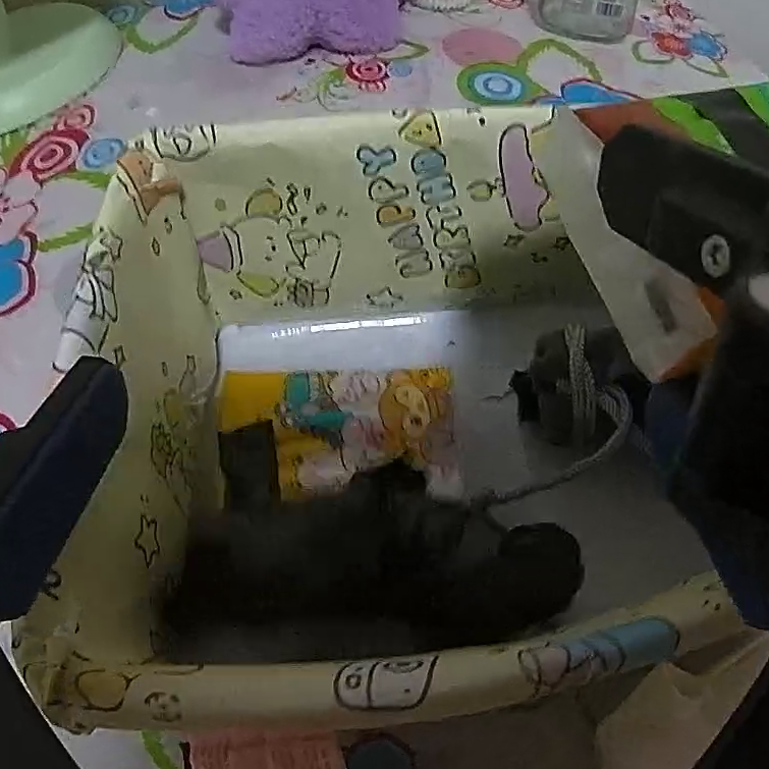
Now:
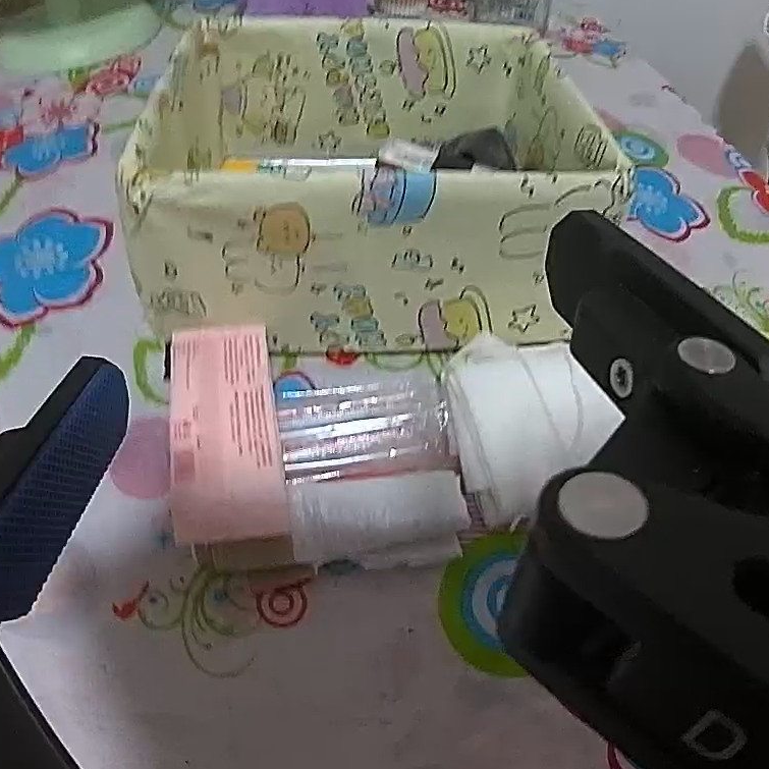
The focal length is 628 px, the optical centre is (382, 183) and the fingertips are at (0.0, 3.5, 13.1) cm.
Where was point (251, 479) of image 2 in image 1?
out of view
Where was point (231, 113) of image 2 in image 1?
[219, 270]
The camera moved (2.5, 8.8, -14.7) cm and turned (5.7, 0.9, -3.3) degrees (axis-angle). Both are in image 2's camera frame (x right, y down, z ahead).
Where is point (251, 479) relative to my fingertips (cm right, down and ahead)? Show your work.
Match in image 1: out of view, so can't triangulate
Estimated depth: about 18.7 cm
Right of the camera: about -4.3 cm
Down from the camera: about 9.7 cm
From the fingertips = (right, down, depth) - fingertips = (-4.3, 9.7, 18.7) - (0.0, 3.5, 13.1) = (-4.3, 6.2, 5.6) cm
Would the fingertips close on that exact spot? no
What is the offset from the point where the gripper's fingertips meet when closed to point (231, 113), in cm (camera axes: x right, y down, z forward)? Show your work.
Match in image 1: (219, 270)
Lens distortion: small
Without the rotation = (219, 270) rotated by (-5.7, -0.9, 3.3) degrees = (199, 325)
Disparity in y = 325 - 113 = 212 px
Pixels from centre = 325 - 183 = 142 px
Depth = (focal length * move down - pixels from centre * move ahead) / disparity = (628 * 8.8 - 142 * (-14.7)) / 212 = (5526.4 - (-2087.4)) / 212 = 7613.8 / 212 = 35.9 cm
Right of the camera: about -8.8 cm
Down from the camera: about -4.1 cm
From the fingertips = (right, down, depth) - fingertips = (-8.8, -4.1, 35.9) - (0.0, 3.5, 13.1) = (-8.8, -7.6, 22.8) cm
Would the fingertips close on that exact spot? no
